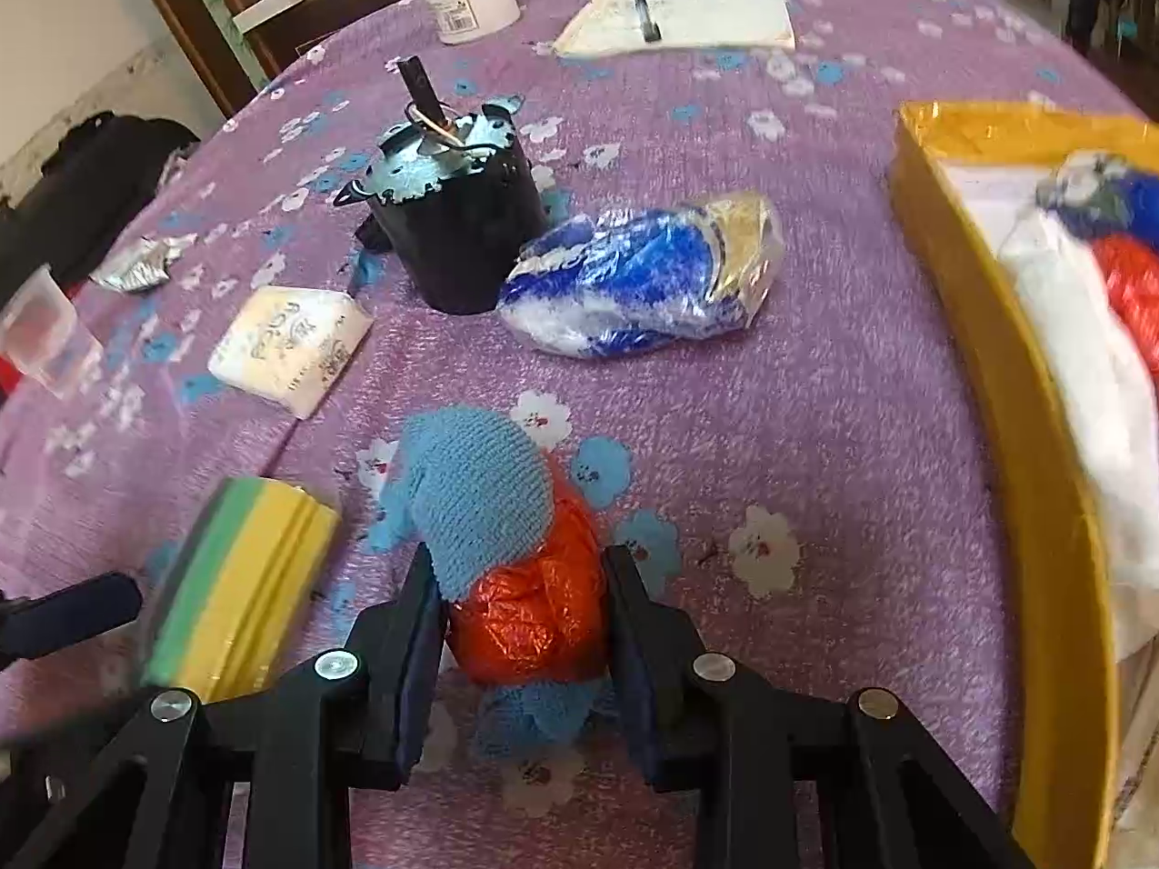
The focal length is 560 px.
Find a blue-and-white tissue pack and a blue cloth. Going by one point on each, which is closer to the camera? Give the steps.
Blue-and-white tissue pack: at (614, 284), depth ~ 14.6 cm
Blue cloth: at (467, 484), depth ~ 10.4 cm
Compare the depths: 10.4 < 14.6
Closer: blue cloth
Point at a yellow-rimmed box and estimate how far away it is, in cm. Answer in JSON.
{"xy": [932, 202], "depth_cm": 12.6}
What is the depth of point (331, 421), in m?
0.189
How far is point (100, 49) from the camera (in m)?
1.073
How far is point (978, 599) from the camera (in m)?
0.090
